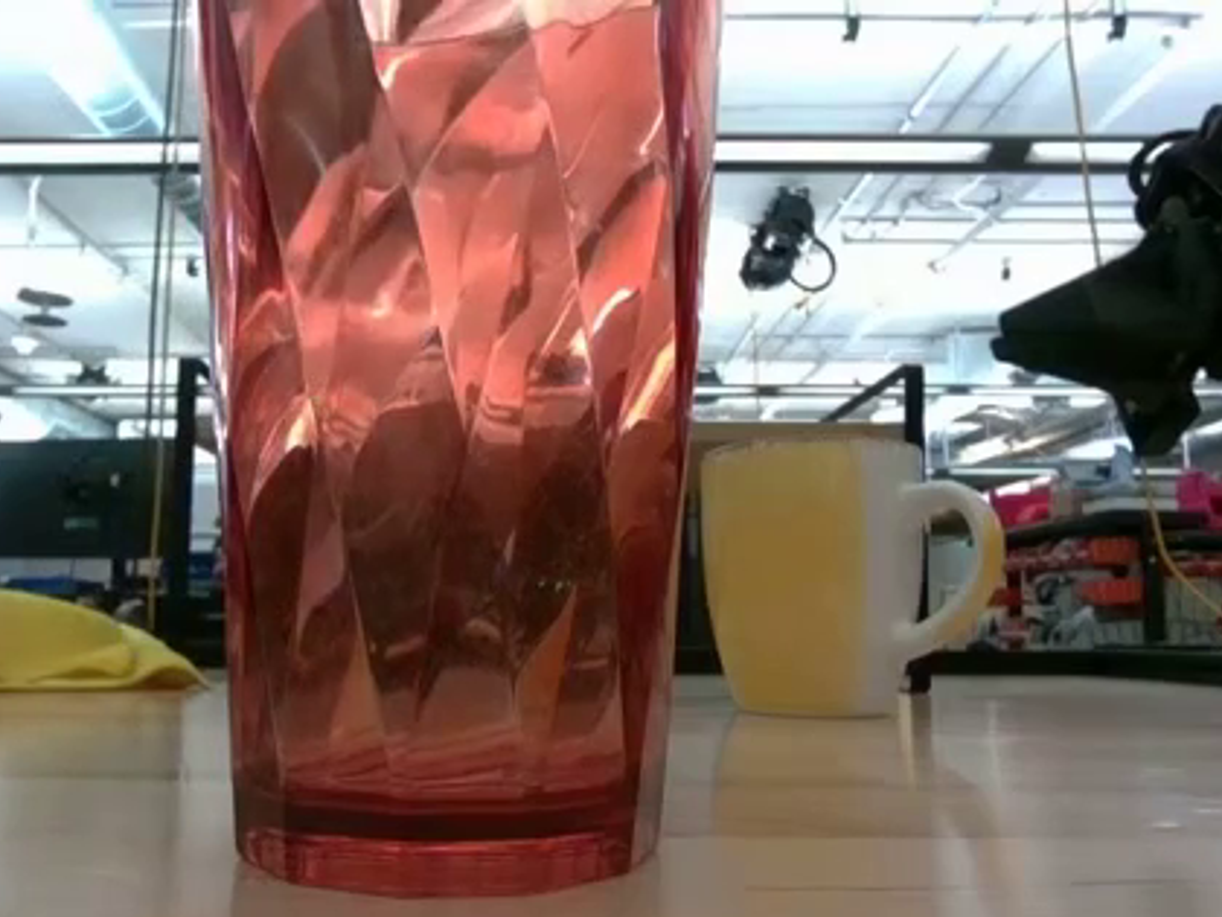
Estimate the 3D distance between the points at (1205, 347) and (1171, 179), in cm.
8.3
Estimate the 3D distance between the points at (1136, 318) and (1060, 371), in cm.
4.3
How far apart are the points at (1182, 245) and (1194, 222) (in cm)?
1.1
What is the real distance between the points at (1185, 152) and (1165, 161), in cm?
1.5
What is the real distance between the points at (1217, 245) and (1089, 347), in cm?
6.6
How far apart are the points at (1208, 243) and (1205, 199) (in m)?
0.061
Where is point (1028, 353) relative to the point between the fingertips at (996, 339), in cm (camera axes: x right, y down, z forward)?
1.6, 0.6, 0.3
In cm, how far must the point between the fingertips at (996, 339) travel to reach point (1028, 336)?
1.7
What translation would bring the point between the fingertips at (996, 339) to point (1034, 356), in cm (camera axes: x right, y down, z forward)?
1.8, 0.8, 0.1
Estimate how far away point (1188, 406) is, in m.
0.453
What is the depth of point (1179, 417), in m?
0.451
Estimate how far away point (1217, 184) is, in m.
0.410
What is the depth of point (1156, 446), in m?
0.467
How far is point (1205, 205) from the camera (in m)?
0.423
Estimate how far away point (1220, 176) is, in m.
0.410
